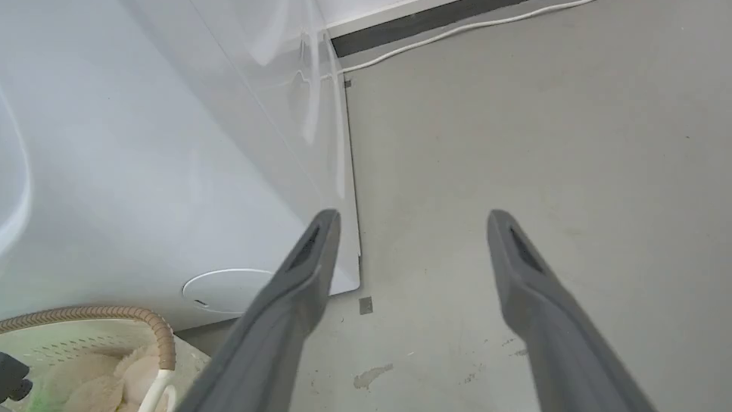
- How far back from the lens is the point at (x=1, y=301) (mm)? Roughly is fine. Just the number.
= 373
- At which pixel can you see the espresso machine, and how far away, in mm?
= not in frame
- Straight-line distance, the washing machine at (x=109, y=158) to the point at (x=433, y=243) (mm)? Roughly is fine. Just the number.
= 349
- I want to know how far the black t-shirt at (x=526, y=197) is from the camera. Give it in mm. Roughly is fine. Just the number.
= no black t-shirt in this image
